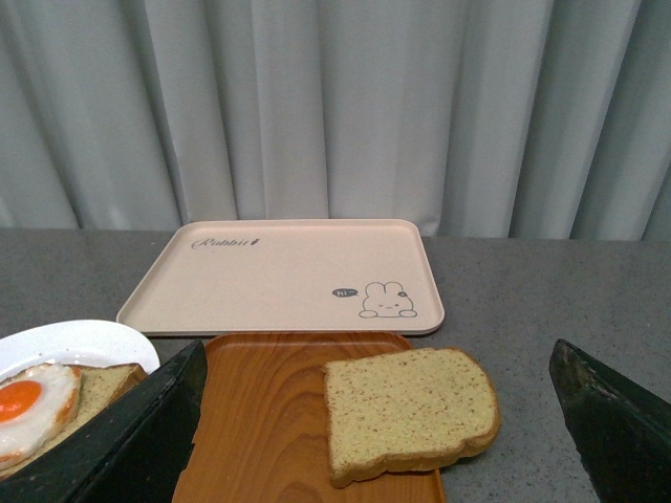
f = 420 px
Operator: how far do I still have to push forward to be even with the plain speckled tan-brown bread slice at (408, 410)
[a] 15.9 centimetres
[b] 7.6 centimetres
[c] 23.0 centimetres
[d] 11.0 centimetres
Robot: a
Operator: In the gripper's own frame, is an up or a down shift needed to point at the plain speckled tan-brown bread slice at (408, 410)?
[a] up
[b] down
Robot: b
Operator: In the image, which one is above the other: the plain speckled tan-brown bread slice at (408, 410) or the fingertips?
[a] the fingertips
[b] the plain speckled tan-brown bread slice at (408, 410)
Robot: a
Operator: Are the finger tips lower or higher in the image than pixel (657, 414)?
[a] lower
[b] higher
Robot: b
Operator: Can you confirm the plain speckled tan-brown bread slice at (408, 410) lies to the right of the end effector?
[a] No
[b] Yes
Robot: b
